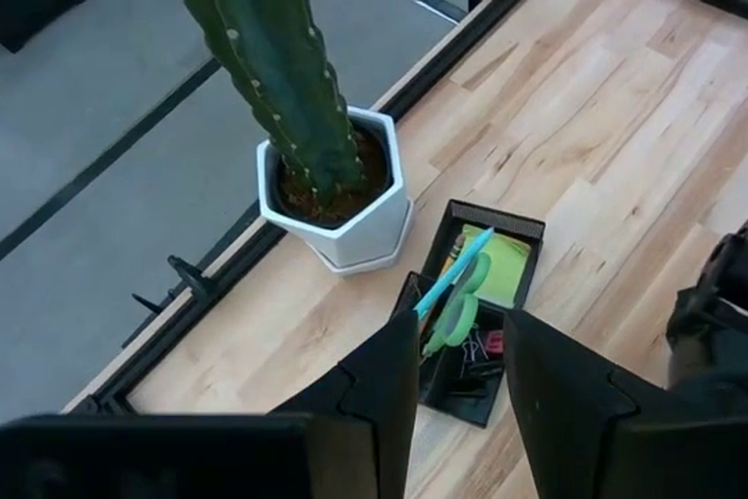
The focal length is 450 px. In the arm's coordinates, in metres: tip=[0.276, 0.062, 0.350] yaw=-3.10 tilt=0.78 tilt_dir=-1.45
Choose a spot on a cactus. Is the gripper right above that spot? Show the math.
Cactus: pixel (263, 40)
Where the gripper would land: (463, 428)
Gap right in the picture: about -0.110 m
Gap up in the picture: about 0.195 m
Picture right, in the arm's axes = (cos(yaw), sin(yaw)) = (cos(-3.10), sin(-3.10)) = (-0.999, -0.042)
Picture up, in the arm's axes = (-sin(yaw), cos(yaw)) = (0.042, -0.999)
Move = gap right * picture right + gap up * picture up = -0.110 * (-0.999, -0.042) + 0.195 * (0.042, -0.999) = (0.118, -0.190) m
Goal = tip + move = (0.276, 0.062) + (0.118, -0.190) = (0.394, -0.128) m
Length of the move = sqrt(0.118^2 + (-0.190)^2) = 0.224 m
Lined up (within 0.02 m)? 0.224 >= 0.02, so no
